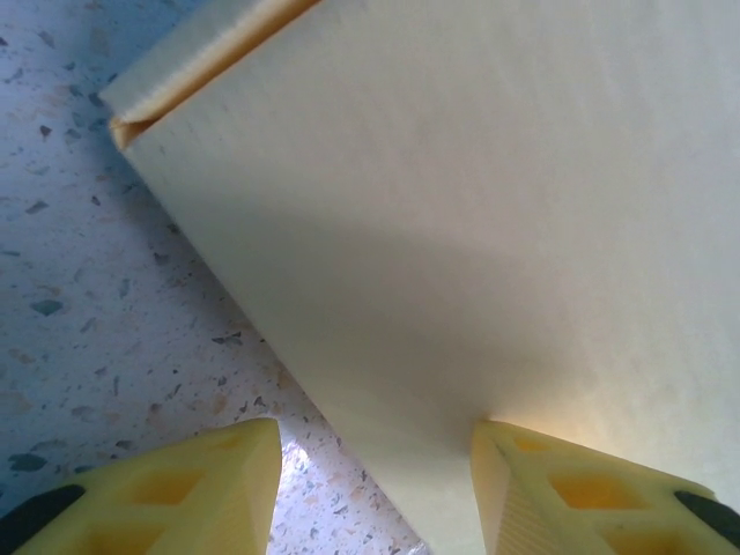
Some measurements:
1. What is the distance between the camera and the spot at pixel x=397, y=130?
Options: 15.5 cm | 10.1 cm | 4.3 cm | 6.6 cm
6.6 cm
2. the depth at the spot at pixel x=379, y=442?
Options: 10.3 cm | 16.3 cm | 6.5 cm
10.3 cm
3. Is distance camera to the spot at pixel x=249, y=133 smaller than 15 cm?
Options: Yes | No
Yes
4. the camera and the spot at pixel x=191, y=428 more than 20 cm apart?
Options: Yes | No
No
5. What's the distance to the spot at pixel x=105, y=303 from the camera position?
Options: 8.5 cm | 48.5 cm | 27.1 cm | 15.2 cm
8.5 cm
